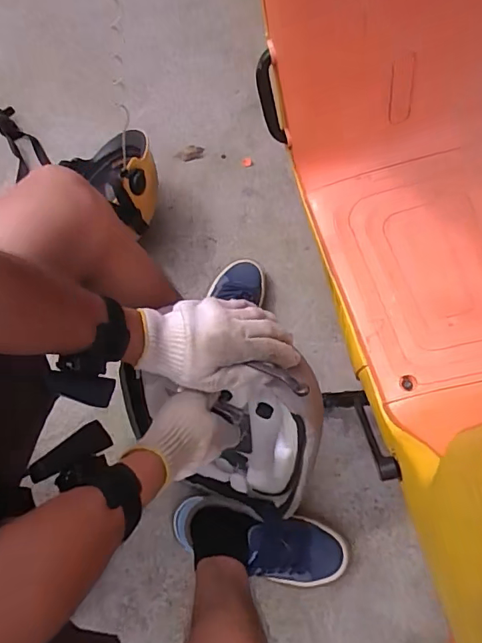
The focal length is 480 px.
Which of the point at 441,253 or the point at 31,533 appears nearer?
the point at 31,533

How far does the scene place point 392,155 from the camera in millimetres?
701

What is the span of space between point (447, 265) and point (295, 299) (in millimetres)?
319

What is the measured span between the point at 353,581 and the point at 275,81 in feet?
2.465

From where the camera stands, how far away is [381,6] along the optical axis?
1.826ft

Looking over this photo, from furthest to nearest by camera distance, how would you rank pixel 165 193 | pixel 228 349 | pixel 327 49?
pixel 165 193 → pixel 327 49 → pixel 228 349

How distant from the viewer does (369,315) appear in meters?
0.655

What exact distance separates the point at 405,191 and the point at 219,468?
510 millimetres

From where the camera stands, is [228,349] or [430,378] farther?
[430,378]

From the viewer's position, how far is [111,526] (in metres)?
0.374

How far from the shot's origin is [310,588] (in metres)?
0.771

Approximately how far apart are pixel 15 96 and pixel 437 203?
0.894 metres

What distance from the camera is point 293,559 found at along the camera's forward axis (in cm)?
71.2

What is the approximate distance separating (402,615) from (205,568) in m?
0.366

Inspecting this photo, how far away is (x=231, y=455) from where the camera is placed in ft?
2.481

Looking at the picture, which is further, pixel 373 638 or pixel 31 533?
pixel 373 638

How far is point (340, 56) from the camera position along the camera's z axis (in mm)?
600

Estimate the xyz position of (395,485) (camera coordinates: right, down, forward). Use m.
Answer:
(0.255, 0.271, 0.832)

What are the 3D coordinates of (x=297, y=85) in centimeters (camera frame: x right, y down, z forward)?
(7.3, -31.3, 62.8)

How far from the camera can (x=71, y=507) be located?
0.375 metres

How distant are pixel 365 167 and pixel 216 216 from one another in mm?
338

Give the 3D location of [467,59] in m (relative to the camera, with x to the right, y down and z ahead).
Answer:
(0.285, -0.334, 0.620)

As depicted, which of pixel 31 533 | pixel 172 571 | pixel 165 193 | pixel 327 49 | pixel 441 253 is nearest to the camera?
pixel 31 533
